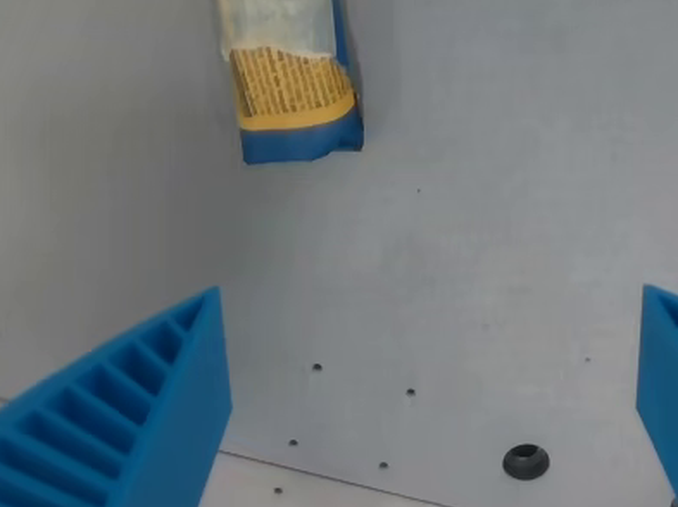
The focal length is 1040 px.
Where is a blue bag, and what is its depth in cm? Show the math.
Pixel: (282, 11)
Edge pixels: (219, 27), (343, 6)
Apparent span = √((343 - 219)² + (27 - 6)²) = 126 px
Real span ≈ 3.6 cm
Distance from the camera = focal length × real span / apparent span = 1040 × 3.6 / 126 = 29.7 cm
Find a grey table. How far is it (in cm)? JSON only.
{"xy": [563, 194], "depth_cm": 34.7}
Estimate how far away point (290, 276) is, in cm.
36.3
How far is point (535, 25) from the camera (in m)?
0.319
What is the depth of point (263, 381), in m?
0.385
